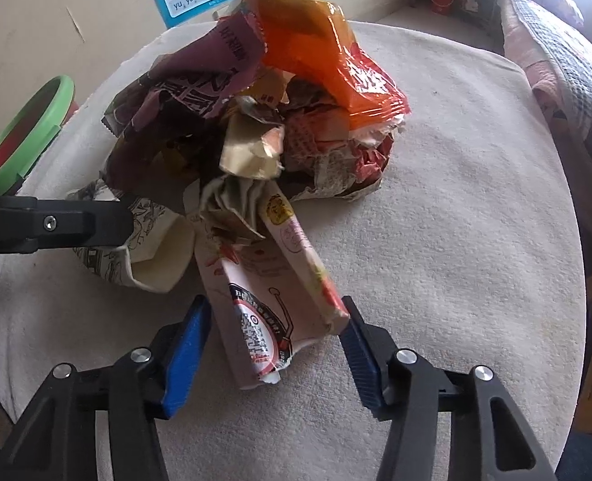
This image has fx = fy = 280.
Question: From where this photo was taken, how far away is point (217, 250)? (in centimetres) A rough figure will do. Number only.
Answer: 11

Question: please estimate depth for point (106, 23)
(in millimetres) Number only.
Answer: 348

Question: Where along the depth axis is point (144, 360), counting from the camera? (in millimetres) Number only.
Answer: 68

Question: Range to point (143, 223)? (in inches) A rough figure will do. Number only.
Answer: 5

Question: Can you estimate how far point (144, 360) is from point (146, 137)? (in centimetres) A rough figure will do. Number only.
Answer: 10

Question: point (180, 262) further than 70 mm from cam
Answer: yes

